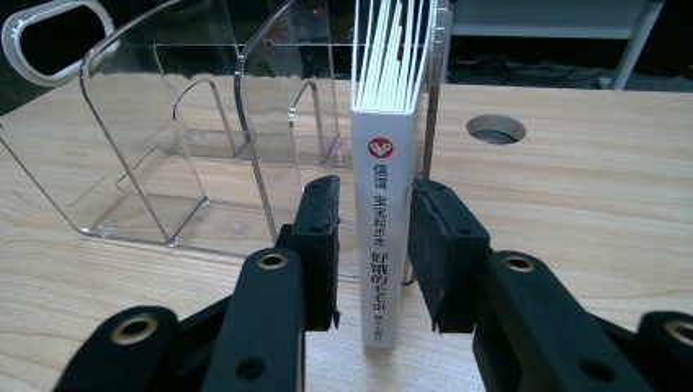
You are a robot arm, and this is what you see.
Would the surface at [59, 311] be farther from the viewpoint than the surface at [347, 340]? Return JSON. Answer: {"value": true}
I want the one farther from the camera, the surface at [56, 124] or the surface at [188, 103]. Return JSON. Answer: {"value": "surface at [188, 103]"}
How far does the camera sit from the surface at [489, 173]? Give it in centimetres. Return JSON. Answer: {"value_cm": 26.9}
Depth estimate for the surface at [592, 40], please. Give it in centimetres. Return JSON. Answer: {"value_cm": 160.8}
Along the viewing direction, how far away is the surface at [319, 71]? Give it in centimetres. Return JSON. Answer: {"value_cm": 24.9}
